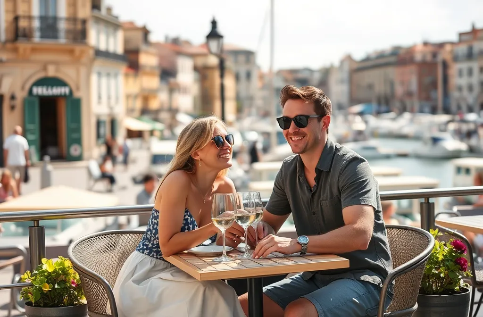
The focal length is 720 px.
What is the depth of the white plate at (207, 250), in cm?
341.8
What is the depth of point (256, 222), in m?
3.307
